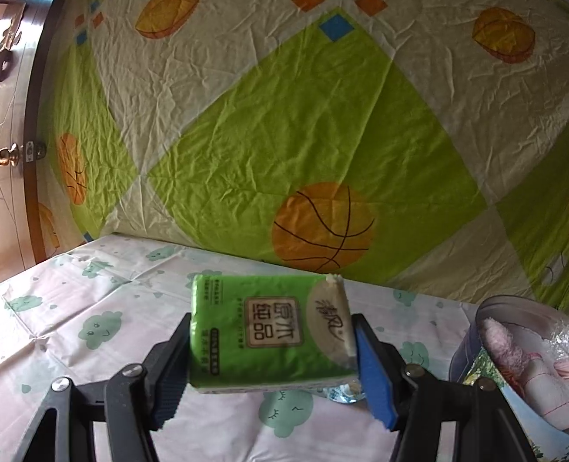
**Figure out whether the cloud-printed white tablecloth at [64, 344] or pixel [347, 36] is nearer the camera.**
the cloud-printed white tablecloth at [64, 344]

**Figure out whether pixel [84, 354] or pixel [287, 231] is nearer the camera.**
pixel [84, 354]

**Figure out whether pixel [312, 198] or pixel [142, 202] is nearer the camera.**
pixel [312, 198]

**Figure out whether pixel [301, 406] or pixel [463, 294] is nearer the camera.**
pixel [301, 406]

